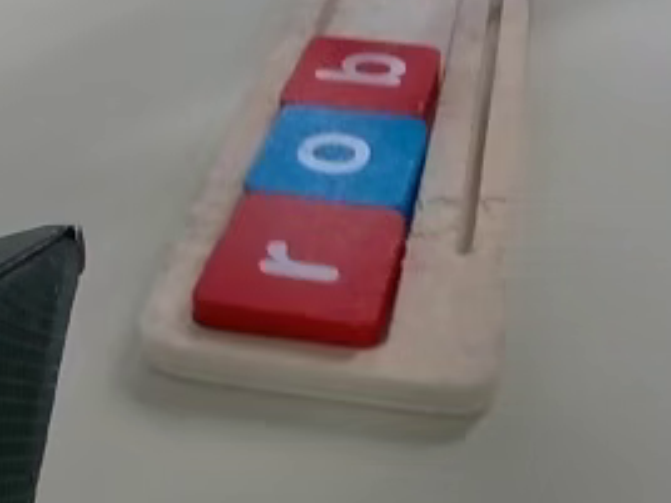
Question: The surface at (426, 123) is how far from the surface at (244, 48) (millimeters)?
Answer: 76 mm.

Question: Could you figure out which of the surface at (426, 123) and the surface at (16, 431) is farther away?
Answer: The surface at (426, 123).

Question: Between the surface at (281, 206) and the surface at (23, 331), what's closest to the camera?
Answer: The surface at (23, 331).

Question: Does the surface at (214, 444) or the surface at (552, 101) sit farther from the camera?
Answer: The surface at (552, 101).

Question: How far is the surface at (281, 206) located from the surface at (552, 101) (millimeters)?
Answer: 88 mm.

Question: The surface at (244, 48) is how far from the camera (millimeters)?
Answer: 252 mm.

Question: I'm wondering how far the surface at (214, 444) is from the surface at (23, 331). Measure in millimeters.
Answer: 80 mm.

